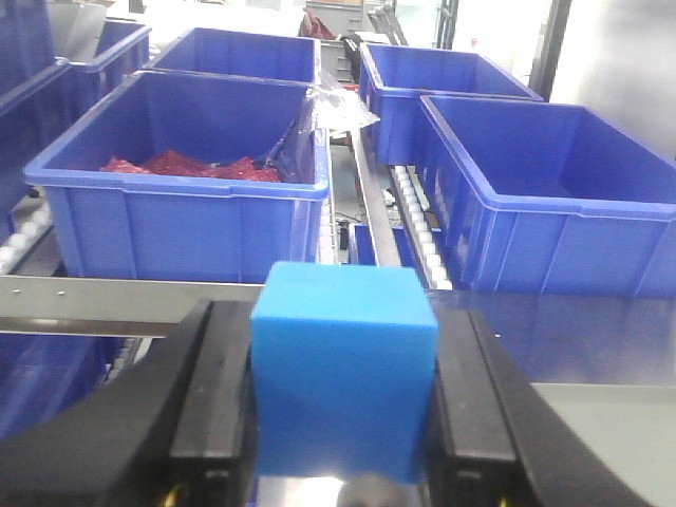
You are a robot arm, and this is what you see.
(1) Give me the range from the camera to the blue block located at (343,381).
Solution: roughly 97 millimeters
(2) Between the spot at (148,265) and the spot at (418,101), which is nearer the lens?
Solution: the spot at (148,265)
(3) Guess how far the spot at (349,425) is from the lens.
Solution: roughly 103 millimeters
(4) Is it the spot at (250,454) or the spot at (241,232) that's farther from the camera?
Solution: the spot at (241,232)
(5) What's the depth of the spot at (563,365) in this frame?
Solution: roughly 569 millimeters
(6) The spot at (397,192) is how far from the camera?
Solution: roughly 1056 millimeters
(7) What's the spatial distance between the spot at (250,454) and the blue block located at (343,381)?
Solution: roughly 20 millimeters
